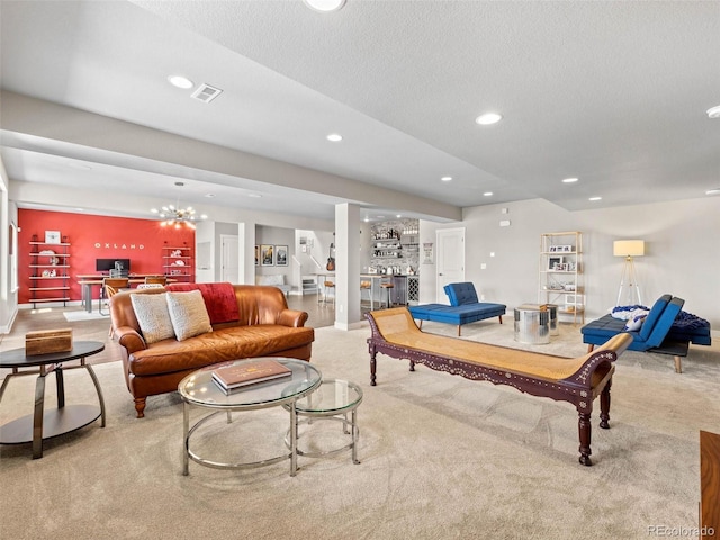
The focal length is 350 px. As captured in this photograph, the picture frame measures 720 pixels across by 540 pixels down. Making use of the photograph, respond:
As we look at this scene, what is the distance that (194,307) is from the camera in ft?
11.0

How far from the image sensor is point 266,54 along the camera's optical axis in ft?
6.13

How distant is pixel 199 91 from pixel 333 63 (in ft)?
4.87

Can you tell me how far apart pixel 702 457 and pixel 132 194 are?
29.3 feet

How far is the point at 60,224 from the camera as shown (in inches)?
357

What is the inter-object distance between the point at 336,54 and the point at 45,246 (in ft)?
35.0

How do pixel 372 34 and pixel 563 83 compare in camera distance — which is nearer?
pixel 372 34

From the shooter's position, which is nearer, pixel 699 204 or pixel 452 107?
pixel 452 107

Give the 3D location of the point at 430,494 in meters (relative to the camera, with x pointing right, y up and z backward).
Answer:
(0.35, -1.13, -1.75)

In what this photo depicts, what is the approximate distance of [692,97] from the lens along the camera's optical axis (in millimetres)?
2352

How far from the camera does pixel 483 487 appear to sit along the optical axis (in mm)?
1801

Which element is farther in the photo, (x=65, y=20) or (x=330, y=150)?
(x=330, y=150)

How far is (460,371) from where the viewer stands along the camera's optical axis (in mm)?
2660

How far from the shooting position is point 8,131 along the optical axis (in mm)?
2895

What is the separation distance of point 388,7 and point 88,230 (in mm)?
10958

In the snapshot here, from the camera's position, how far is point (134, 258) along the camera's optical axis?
10.3 m

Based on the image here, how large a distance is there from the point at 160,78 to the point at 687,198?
7821mm

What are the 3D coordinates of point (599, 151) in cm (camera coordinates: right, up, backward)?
(237, 118, -344)

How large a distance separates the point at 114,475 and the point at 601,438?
118 inches

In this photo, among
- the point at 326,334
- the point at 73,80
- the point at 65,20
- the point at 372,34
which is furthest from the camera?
the point at 326,334

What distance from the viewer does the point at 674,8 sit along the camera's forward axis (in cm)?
157

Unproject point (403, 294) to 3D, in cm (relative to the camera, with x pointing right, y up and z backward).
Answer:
(123, -69, -986)

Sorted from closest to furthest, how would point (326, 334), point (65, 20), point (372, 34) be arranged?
point (372, 34)
point (65, 20)
point (326, 334)
